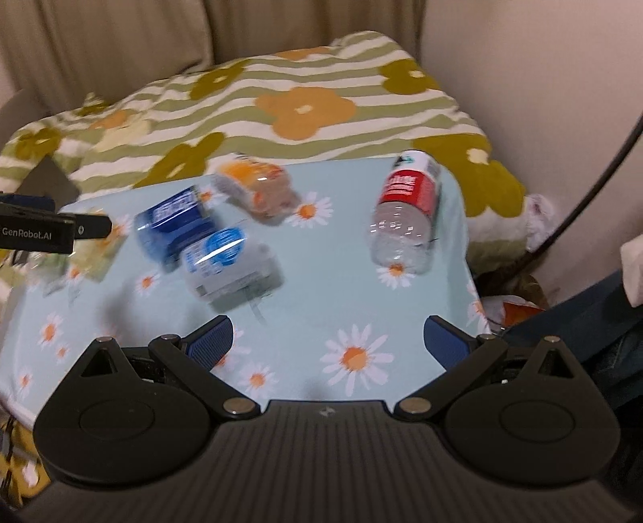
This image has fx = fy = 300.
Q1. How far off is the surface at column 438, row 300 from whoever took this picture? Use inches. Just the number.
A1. 11

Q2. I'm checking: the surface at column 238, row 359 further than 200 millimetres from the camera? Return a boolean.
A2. true

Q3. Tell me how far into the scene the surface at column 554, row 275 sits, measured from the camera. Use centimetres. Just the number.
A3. 64

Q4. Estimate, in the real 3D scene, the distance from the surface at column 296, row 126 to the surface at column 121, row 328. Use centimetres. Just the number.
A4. 66

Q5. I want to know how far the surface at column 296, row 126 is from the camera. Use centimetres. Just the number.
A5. 76

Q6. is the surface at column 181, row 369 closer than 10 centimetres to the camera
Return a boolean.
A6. true

